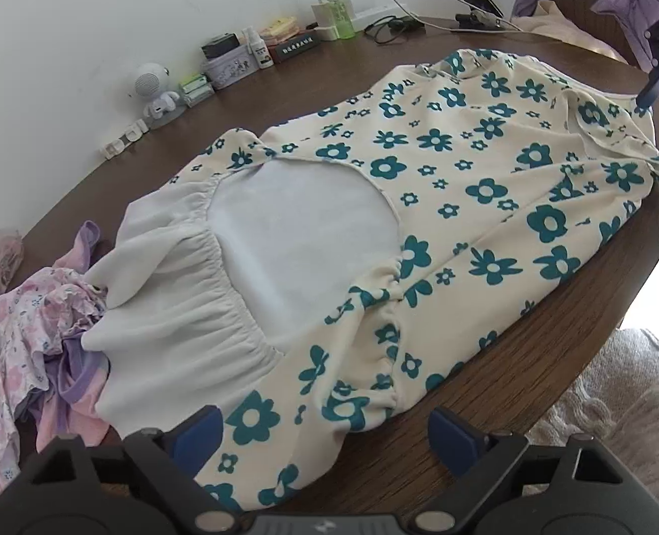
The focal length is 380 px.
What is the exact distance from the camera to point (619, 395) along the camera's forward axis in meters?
0.274

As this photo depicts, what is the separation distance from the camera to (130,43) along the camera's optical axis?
563 millimetres

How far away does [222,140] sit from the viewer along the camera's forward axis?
385 millimetres

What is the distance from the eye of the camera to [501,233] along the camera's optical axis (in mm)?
216

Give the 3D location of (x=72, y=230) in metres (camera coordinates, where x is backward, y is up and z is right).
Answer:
(-0.479, 0.072, -0.394)

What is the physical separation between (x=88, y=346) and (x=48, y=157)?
0.599 metres

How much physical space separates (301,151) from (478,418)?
279 mm

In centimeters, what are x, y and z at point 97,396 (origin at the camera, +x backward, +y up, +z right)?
(-22.0, -8.6, -16.7)

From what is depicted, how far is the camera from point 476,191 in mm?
247

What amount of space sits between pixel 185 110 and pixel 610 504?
0.775m

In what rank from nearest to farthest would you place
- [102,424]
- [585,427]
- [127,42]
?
1. [102,424]
2. [585,427]
3. [127,42]

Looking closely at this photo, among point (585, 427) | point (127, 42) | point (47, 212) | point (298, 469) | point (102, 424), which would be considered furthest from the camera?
point (47, 212)

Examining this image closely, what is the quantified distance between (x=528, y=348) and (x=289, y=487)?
0.446 ft

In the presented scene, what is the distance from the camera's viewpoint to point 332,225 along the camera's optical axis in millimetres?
272

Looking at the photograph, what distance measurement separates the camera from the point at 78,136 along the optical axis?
0.598 metres

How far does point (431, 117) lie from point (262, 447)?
0.308m

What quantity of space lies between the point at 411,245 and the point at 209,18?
0.706 m

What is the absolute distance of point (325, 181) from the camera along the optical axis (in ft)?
1.013

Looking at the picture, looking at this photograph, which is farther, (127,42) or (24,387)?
(127,42)

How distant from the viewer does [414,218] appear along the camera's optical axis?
0.246 meters

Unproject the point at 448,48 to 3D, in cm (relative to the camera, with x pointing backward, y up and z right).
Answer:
(-48.7, 34.5, 17.9)

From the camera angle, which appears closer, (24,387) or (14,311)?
(24,387)

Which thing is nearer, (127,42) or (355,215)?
(355,215)
